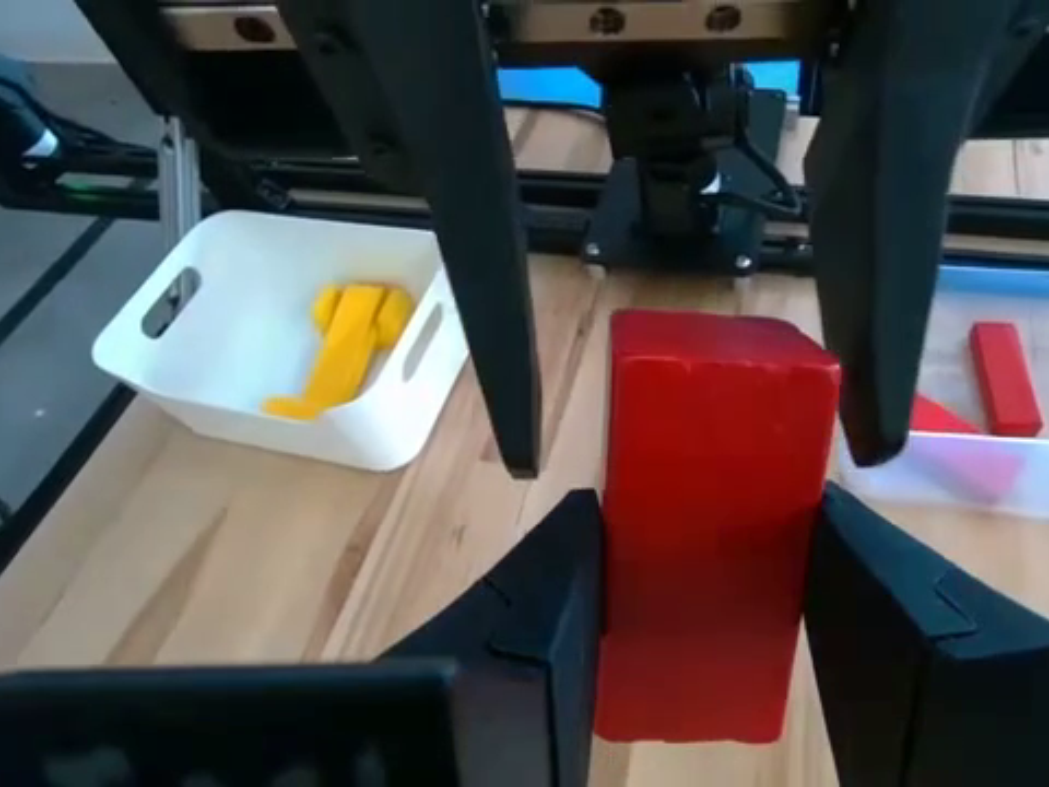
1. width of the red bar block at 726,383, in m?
About 0.027 meters across.
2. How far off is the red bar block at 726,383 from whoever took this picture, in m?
Approximately 0.091 meters.
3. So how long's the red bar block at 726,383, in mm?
That's around 63 millimeters.
